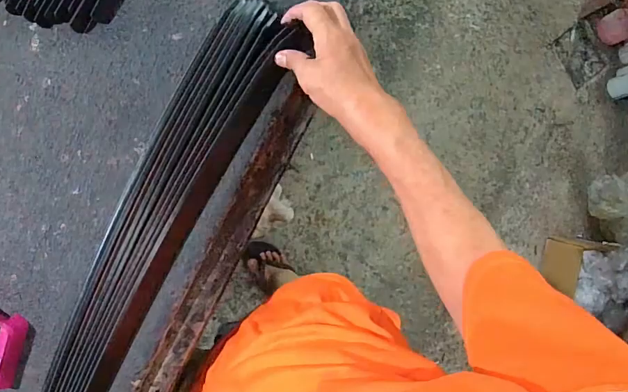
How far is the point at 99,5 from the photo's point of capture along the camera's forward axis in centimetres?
44.2

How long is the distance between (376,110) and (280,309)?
0.871ft

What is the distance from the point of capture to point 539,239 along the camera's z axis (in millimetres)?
1350

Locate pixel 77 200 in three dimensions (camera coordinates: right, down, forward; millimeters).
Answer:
(-270, 0, 441)

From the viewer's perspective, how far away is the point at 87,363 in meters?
0.422

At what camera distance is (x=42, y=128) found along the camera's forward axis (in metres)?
0.442

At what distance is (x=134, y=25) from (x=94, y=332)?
1.205ft

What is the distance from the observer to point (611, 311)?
1180 millimetres

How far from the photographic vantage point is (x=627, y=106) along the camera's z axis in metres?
1.383

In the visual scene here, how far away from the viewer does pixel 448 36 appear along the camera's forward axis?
1328mm

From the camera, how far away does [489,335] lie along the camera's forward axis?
30.0 cm

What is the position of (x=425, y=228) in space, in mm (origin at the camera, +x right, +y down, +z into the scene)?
(101, 27, 378)

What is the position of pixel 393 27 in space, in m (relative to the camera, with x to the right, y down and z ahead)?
(0.270, -0.553, 1.310)

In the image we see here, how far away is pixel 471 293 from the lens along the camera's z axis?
33.3 centimetres

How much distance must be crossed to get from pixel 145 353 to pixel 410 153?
36.4 cm

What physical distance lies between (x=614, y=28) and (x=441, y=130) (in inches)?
36.05

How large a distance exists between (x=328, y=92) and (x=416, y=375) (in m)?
0.270
